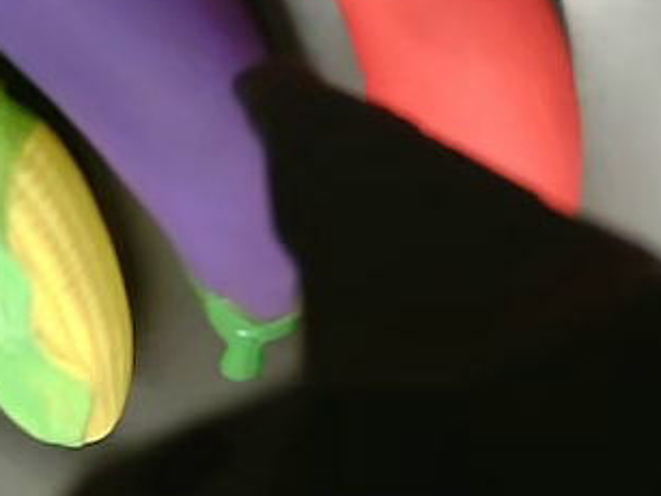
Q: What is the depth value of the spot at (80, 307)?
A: 8.4 in
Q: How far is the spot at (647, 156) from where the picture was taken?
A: 7.6 in
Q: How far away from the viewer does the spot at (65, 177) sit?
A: 8.2 in
